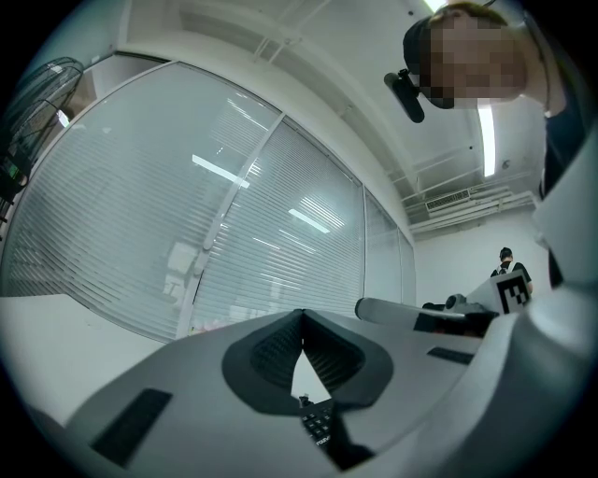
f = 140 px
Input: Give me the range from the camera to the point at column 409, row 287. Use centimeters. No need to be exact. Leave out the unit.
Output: 169
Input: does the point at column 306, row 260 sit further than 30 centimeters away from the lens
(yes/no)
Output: yes
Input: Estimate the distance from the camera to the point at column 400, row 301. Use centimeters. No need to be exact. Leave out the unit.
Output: 138
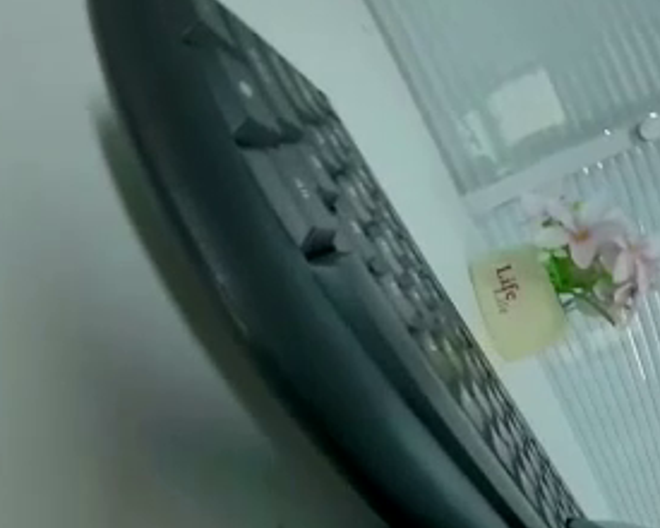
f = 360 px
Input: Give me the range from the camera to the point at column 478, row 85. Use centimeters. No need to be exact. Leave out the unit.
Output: 48
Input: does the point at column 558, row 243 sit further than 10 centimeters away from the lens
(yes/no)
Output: yes
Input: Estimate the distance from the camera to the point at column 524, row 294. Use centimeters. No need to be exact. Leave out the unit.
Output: 31
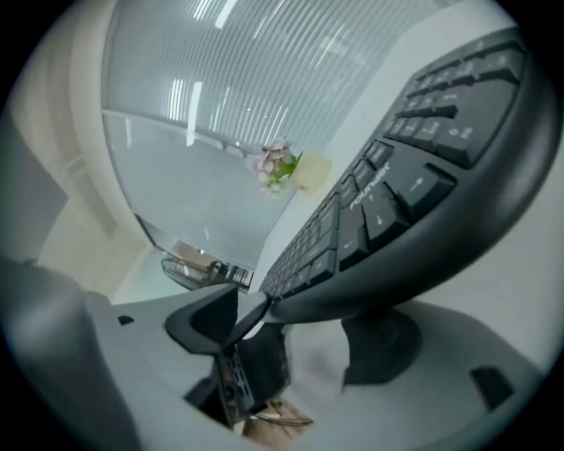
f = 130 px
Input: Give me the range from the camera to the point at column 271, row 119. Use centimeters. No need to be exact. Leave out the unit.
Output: 41
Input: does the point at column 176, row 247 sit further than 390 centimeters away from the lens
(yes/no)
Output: no
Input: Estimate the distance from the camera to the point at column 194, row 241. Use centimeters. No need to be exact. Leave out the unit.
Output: 111
